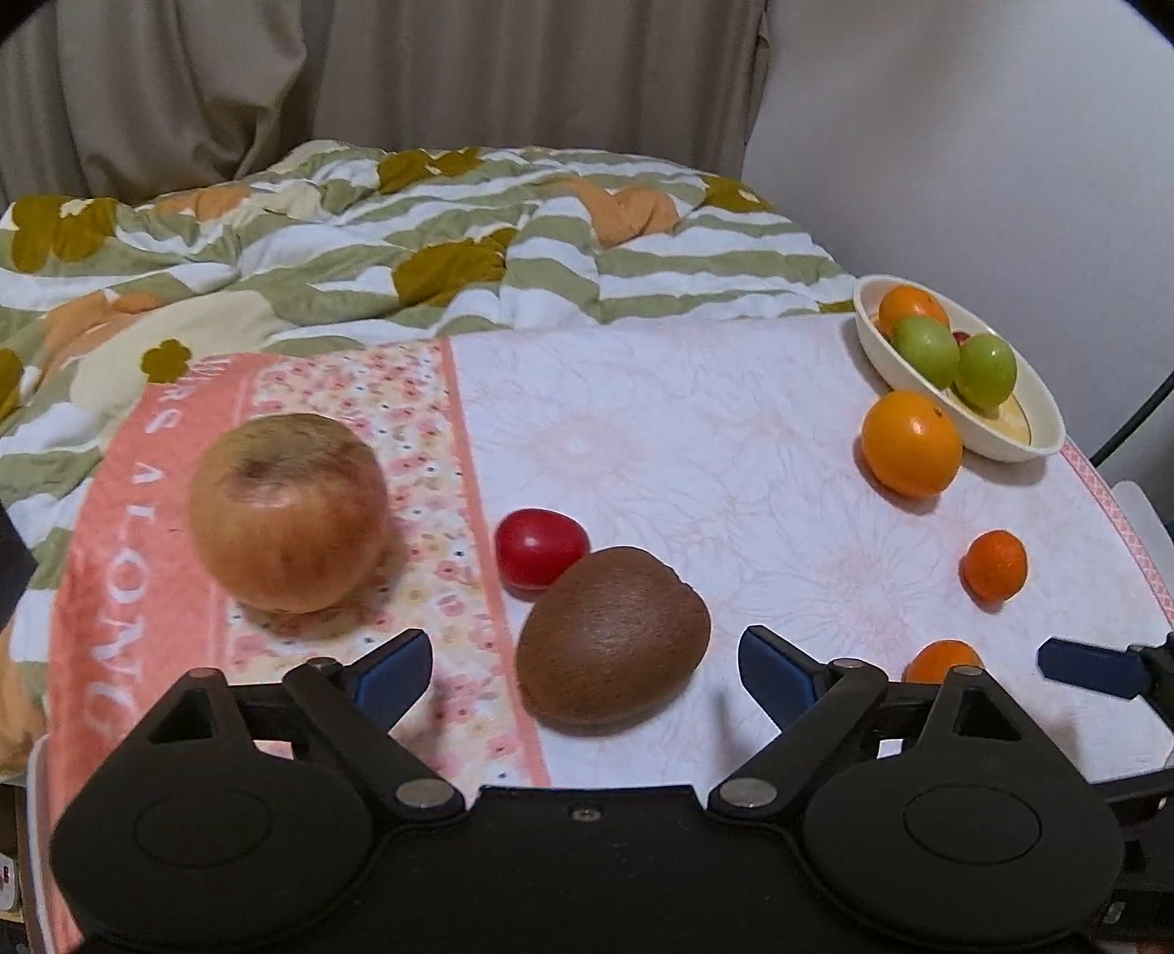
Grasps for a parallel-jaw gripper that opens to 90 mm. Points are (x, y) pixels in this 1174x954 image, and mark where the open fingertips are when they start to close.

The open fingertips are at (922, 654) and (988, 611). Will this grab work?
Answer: No

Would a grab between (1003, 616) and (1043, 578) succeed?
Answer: No

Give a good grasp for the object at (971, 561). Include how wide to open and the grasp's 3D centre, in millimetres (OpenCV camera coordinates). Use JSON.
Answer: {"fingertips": [[954, 543], [1014, 611]], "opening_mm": 51, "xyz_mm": [203, 34, 227]}

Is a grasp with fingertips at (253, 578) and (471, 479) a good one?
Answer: No

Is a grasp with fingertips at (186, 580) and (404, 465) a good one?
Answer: Yes

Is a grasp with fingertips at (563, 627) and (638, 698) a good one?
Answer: No

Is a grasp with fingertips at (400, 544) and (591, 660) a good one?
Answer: No

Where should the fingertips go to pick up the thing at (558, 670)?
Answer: [[502, 613], [712, 703]]

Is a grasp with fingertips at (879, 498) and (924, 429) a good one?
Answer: Yes

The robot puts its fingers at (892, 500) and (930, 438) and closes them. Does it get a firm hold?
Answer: Yes

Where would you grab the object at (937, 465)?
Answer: [[844, 421], [958, 501]]

